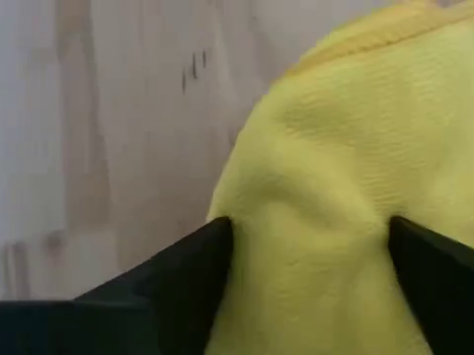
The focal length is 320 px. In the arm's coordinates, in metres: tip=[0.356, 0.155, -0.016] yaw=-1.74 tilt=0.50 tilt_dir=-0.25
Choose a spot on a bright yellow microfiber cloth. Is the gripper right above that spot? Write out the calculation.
Bright yellow microfiber cloth: at (426, 123)
Spot straight below the gripper: (313, 232)
Gap right in the picture: about 0.035 m
Gap up in the picture: about 0.034 m
Picture right, in the arm's axes = (cos(yaw), sin(yaw)) = (cos(-1.74), sin(-1.74)) = (-0.168, -0.986)
Picture up, in the arm's axes = (-sin(yaw), cos(yaw)) = (0.986, -0.168)
Move = gap right * picture right + gap up * picture up = 0.035 * (-0.168, -0.986) + 0.034 * (0.986, -0.168) = (0.028, -0.040) m
Goal = tip + move = (0.356, 0.155) + (0.028, -0.040) = (0.384, 0.115) m
Length of the move = sqrt(0.028^2 + (-0.040)^2) = 0.049 m
Lined up (within 0.02 m)? 0.049 >= 0.02, so no
